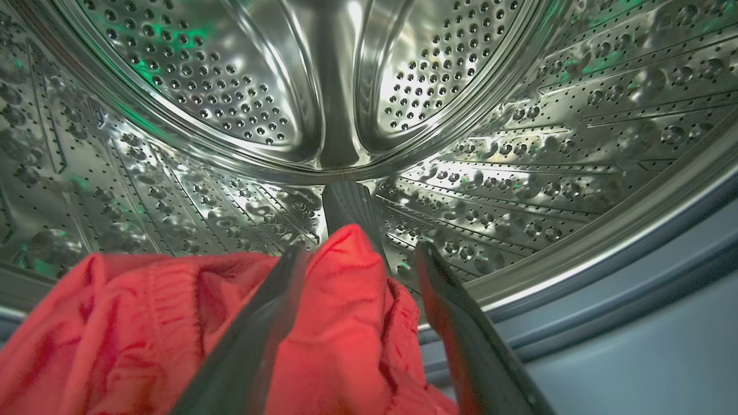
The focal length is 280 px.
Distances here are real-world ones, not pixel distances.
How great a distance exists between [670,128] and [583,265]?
15.2 cm

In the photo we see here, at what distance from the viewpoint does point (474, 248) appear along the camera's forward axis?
0.922 feet

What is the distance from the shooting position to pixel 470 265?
0.905 feet

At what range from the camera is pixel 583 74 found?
0.257 metres

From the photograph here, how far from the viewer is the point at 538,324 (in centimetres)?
13.6

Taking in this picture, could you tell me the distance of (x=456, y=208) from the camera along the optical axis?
0.320 metres

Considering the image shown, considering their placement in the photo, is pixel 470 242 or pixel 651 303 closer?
pixel 651 303

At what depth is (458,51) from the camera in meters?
0.311

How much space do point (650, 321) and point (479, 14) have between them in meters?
0.297

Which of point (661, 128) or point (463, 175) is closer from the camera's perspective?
point (661, 128)

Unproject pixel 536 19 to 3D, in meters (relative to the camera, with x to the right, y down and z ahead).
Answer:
(0.177, -0.186, 0.282)

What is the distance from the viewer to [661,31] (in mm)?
199

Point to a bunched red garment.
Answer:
(145,328)

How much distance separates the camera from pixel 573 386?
0.108 m

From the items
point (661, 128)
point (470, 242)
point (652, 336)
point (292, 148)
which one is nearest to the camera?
point (652, 336)

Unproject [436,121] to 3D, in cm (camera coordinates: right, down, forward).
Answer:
(9.3, -10.3, 37.0)

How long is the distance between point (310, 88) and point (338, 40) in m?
0.063

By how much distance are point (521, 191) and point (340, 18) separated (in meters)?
0.241
